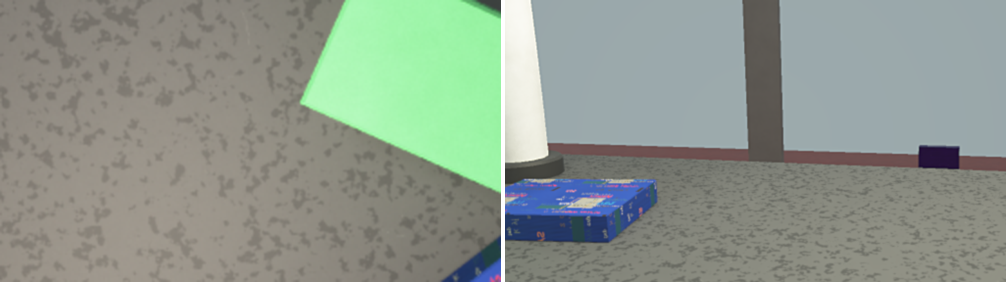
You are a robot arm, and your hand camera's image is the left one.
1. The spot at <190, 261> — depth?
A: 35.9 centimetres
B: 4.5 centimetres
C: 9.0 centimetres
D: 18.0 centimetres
A
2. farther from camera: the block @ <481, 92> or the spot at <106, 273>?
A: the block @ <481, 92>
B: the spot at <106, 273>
B
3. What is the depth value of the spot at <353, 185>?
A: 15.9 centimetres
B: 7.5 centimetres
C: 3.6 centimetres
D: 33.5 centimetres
D
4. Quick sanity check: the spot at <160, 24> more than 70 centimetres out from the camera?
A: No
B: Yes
A
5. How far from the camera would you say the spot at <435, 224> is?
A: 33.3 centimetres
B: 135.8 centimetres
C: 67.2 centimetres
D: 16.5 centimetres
A
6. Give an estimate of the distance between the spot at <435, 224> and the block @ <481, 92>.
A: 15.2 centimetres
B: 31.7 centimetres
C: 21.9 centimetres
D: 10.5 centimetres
D
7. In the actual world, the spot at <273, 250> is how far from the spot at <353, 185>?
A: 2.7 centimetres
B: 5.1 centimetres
B
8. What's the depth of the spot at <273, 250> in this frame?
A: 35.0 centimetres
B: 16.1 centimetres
A
